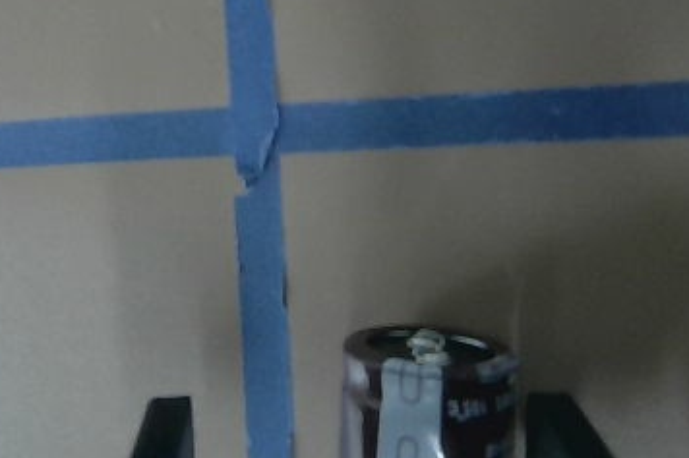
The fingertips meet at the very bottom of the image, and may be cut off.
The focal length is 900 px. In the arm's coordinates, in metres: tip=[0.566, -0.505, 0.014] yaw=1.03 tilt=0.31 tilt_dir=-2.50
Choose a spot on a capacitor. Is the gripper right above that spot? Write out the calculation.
Capacitor: at (428, 399)
Going straight down, the gripper lands at: (355, 441)
Offset right in the picture ≈ 0.015 m
Offset up in the picture ≈ 0.014 m
Picture right, in the arm's axes = (cos(yaw), sin(yaw)) = (cos(1.03), sin(1.03)) = (0.515, 0.857)
Picture up, in the arm's axes = (-sin(yaw), cos(yaw)) = (-0.857, 0.515)
Move = offset right × picture right + offset up × picture up = 0.015 × (0.515, 0.857) + 0.014 × (-0.857, 0.515) = (-0.004, 0.020) m
Goal = tip + move = (0.566, -0.505) + (-0.004, 0.020) = (0.562, -0.485) m
Length of the move = √((-0.004)² + 0.020²) = 0.02040 m
Lined up (within 0.02 m)? 0.02040 ≥ 0.02, so no
